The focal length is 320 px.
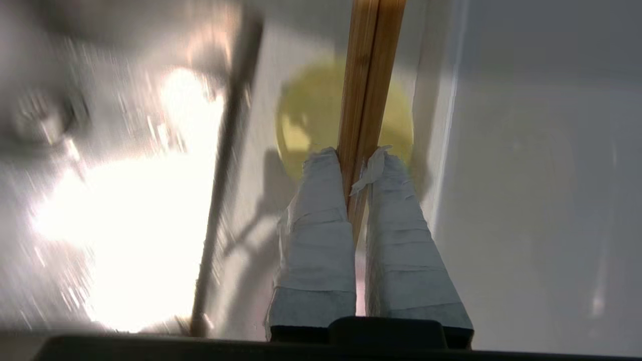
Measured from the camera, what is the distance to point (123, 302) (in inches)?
17.53

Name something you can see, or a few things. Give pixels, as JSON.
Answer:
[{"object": "yellow-green bowl", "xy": [311, 115]}]

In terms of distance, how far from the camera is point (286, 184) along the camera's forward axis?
31.0 centimetres

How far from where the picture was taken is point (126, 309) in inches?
17.52

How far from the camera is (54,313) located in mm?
418

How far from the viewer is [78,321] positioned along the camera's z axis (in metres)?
0.427

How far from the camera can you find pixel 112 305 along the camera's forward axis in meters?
0.440
